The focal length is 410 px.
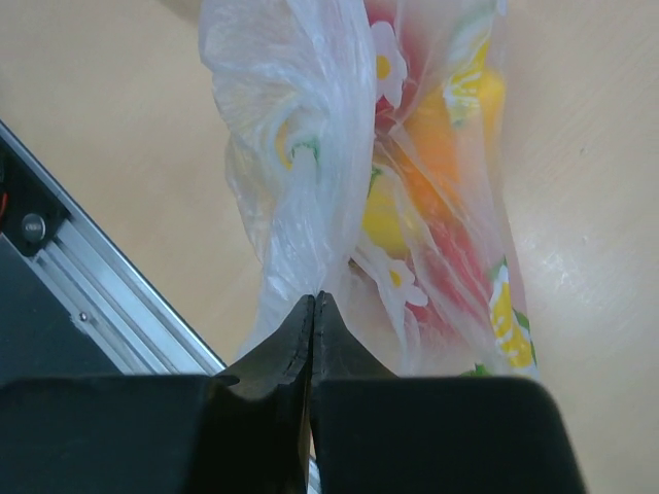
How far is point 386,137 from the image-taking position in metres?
0.284

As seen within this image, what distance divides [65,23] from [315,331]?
44.9cm

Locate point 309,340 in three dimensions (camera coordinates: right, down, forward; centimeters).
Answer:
(-0.4, 2.3, 10.1)

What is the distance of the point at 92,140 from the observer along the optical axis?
394 millimetres

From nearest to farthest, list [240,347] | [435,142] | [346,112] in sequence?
[346,112], [435,142], [240,347]

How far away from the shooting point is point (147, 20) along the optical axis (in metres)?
0.374

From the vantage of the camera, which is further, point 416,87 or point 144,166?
point 144,166

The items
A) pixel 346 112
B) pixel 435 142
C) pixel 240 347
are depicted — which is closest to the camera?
pixel 346 112

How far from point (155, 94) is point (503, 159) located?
30.5cm

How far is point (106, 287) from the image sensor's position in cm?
39.7

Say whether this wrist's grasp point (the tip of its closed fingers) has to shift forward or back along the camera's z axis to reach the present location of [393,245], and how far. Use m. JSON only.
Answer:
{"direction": "forward", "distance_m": 0.139}

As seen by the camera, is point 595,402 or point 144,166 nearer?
point 595,402

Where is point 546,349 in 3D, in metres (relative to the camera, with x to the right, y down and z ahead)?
(0.162, 0.076, 0.299)

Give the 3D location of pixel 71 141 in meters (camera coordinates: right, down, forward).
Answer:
(-0.249, -0.102, 0.399)

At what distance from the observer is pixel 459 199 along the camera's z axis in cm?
27.8

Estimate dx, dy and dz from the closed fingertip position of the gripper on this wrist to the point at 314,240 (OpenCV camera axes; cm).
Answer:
(0.0, -2.2, 2.3)

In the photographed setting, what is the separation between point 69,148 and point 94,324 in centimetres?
17.4

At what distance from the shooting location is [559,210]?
0.294 m

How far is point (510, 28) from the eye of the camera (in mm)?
298

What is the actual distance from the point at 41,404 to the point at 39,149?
471 millimetres

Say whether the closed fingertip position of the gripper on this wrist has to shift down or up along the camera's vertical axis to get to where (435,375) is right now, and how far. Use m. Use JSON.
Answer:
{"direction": "down", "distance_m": 0.079}

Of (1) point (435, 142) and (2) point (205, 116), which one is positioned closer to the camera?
(1) point (435, 142)

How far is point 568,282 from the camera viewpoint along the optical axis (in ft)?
0.965

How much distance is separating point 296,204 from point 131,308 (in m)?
0.288

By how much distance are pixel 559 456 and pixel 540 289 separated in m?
0.303

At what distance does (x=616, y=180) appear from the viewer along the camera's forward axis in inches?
11.20

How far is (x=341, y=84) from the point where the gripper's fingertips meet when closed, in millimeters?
84
